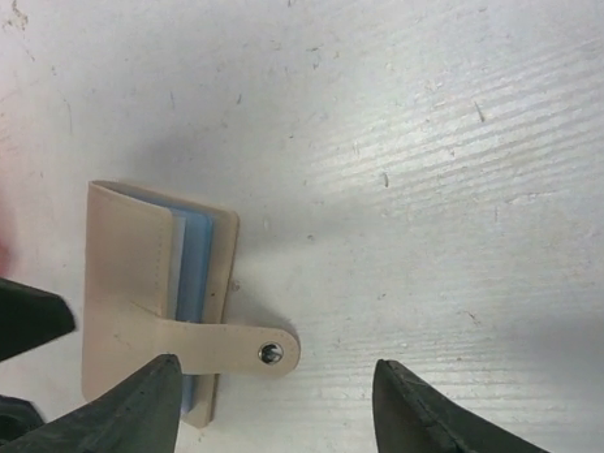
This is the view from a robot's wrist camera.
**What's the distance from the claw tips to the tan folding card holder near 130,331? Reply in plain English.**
The distance separating the tan folding card holder near 130,331 from the fingertips is 113 millimeters.

